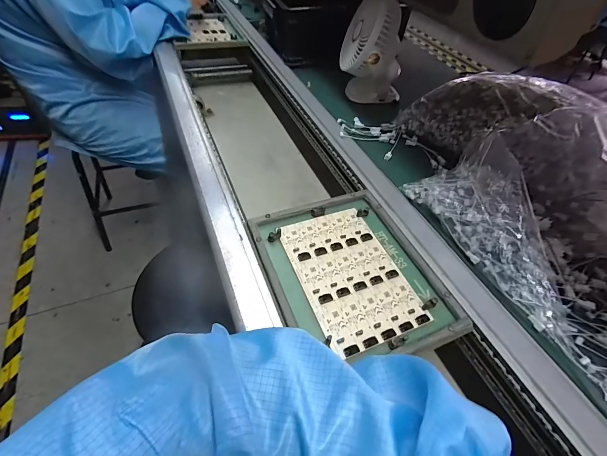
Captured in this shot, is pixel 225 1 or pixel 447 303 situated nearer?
pixel 447 303

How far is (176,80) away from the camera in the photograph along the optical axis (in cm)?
65.8

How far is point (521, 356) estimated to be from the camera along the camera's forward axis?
0.333m

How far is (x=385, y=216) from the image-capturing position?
458 millimetres

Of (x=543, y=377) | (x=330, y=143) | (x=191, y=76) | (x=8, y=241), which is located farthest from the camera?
(x=8, y=241)

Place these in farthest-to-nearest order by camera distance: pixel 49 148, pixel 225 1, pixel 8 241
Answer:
pixel 49 148, pixel 8 241, pixel 225 1

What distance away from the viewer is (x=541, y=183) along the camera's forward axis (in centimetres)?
45.2

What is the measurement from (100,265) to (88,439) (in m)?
1.252

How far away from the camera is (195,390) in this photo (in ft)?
0.749

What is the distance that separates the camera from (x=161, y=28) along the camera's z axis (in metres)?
0.756

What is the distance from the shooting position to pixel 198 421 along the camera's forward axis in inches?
8.45

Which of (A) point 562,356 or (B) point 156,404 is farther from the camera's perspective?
(A) point 562,356

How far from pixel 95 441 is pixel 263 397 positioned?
4.15 inches

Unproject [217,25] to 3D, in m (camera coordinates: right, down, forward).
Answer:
(-0.257, -0.608, 0.909)

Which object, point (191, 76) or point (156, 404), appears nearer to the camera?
point (156, 404)

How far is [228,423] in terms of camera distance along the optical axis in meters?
0.201

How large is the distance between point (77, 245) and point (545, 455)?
1.526m

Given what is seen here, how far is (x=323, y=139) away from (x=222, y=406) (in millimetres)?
491

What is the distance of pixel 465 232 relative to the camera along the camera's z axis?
1.385 ft

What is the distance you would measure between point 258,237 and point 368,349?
19.6 cm

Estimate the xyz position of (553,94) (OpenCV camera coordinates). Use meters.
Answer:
(0.425, -0.227, 0.515)

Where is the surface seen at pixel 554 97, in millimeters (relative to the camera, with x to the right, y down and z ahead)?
(420, -218, 506)

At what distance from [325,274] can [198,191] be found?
0.230m
